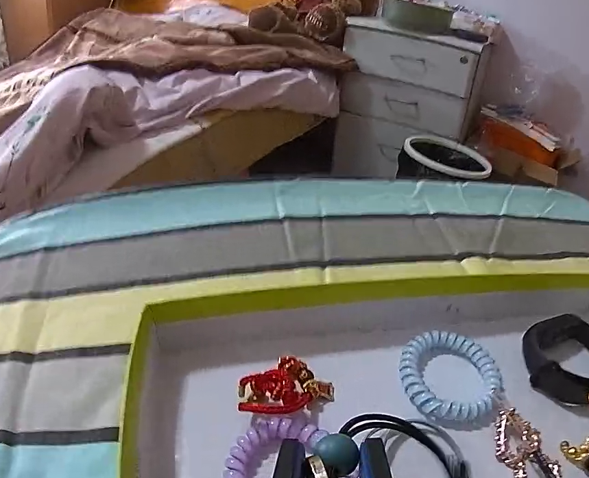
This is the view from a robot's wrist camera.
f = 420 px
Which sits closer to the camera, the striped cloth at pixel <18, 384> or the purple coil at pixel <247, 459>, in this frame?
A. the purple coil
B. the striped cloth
A
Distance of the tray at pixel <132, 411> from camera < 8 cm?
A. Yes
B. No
B
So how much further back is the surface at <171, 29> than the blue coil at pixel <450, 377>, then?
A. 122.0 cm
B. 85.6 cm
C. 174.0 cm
A
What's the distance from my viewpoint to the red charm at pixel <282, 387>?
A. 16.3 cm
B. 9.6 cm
A
